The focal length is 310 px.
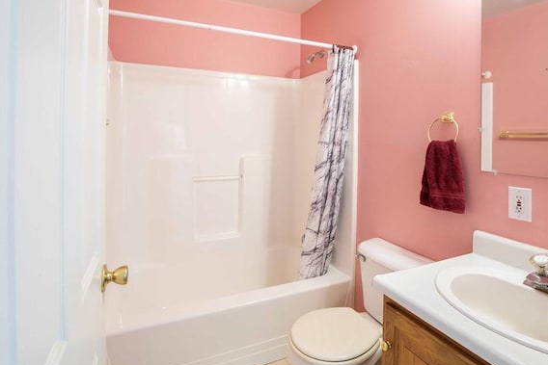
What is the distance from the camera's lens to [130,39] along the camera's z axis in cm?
217

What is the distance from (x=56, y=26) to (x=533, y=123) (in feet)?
4.50

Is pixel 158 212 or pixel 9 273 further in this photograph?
pixel 158 212

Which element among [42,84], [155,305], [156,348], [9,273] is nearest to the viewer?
[9,273]

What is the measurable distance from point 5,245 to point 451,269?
1183 millimetres

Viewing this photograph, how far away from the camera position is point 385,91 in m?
1.74

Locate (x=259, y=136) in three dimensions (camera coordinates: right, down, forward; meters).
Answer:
(-0.12, -0.38, 2.54)

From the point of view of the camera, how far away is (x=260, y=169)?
2.55m

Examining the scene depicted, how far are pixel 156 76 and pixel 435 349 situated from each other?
222cm

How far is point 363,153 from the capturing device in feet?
6.30

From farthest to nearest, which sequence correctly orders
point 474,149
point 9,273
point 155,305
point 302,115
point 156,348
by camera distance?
point 302,115, point 155,305, point 156,348, point 474,149, point 9,273

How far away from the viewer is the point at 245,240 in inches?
99.7

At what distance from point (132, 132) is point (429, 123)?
185 centimetres

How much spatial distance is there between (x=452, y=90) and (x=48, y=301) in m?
1.56

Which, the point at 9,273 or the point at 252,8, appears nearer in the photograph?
the point at 9,273

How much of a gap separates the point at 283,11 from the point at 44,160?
261 centimetres

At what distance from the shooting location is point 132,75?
2113 millimetres

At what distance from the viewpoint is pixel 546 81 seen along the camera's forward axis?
1025mm

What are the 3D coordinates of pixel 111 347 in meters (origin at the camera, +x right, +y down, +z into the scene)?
(-0.76, 0.78, 1.42)

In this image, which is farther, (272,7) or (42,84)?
(272,7)

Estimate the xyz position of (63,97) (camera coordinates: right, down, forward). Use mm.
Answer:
(-326, -131, 478)

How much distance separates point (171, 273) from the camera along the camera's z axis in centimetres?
228

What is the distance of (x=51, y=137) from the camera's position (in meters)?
0.43
